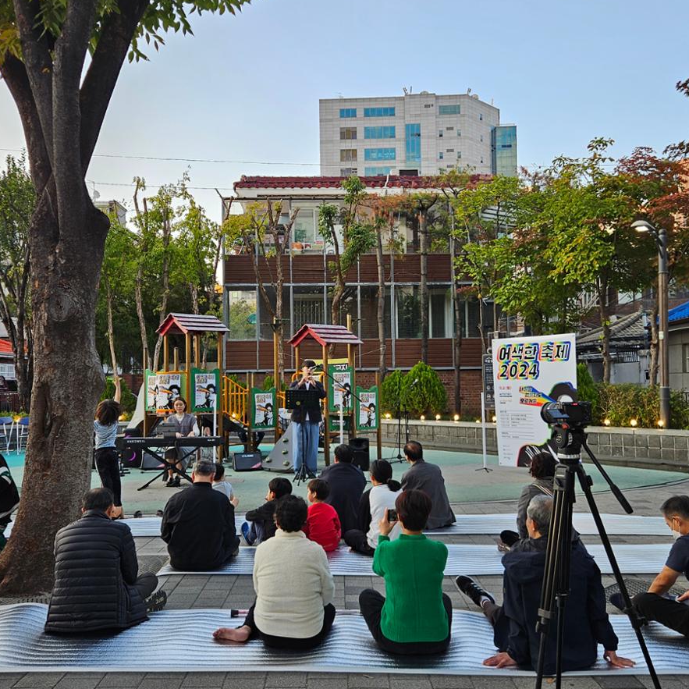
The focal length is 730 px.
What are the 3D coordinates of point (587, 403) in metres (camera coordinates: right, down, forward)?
(1.20, 0.29, 3.63)

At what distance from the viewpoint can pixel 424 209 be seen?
2737 cm

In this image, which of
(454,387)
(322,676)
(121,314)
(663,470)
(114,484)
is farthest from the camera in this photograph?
(121,314)

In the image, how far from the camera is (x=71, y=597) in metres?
5.19

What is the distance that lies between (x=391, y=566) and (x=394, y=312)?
2453 centimetres

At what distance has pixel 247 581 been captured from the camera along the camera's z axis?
690 cm

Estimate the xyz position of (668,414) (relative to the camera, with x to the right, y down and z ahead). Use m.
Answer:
(6.75, 1.46, 15.39)

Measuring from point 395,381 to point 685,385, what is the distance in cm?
846

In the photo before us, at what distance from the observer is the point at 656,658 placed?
15.8 feet

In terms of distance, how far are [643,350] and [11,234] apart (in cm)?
2533

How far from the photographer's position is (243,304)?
95.3ft

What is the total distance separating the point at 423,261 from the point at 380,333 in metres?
3.17

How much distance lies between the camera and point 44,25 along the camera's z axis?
684 centimetres

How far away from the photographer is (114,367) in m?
31.3

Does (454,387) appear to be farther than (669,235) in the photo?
Yes

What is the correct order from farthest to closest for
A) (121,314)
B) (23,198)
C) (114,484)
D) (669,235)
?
(121,314) → (23,198) → (669,235) → (114,484)

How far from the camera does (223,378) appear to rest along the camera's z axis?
17606 millimetres

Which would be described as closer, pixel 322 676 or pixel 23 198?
pixel 322 676

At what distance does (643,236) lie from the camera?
1903 cm

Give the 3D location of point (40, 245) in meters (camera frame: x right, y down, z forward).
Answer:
(-2.82, -0.92, 6.77)

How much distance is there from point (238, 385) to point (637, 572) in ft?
41.0

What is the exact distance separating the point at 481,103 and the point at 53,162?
68.1 m

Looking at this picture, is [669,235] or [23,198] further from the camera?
[23,198]
